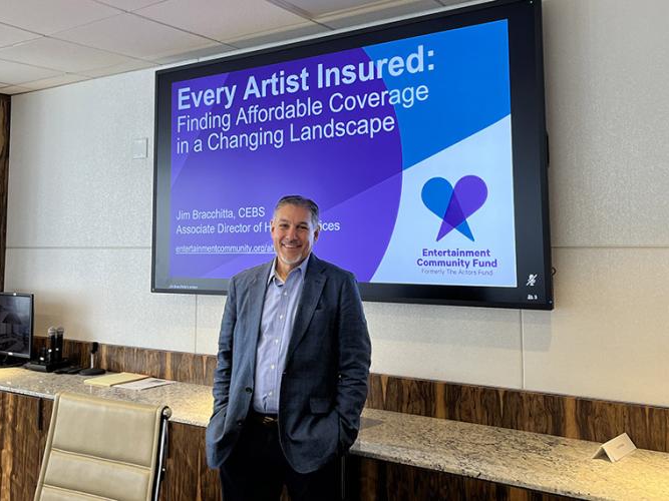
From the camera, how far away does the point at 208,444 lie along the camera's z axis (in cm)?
226

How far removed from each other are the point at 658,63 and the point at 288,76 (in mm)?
1645

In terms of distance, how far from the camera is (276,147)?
10.2ft

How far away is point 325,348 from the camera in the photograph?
2194 mm

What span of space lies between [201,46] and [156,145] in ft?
1.98

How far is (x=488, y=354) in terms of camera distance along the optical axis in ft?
8.56

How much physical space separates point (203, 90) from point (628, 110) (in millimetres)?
2119

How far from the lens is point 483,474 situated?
6.65 ft

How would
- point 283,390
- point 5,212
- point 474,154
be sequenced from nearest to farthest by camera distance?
1. point 283,390
2. point 474,154
3. point 5,212

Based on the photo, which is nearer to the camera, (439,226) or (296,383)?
(296,383)

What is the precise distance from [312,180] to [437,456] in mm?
1424

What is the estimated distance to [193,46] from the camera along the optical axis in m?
3.39

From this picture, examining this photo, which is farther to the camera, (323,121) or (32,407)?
(32,407)

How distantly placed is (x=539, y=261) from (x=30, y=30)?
273cm

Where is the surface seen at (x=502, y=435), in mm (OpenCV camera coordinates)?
(660, 729, 2430)

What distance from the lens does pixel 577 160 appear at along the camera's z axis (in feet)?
8.01

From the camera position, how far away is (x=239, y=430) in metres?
2.21

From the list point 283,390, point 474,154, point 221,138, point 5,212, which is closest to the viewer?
point 283,390

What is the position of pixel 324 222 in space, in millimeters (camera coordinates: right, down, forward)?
(-48, -132, 2962)

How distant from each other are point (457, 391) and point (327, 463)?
2.44 ft

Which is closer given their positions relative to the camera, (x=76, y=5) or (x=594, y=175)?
(x=594, y=175)

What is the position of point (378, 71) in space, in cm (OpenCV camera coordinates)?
(20, -81, 281)

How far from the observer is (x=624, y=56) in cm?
236
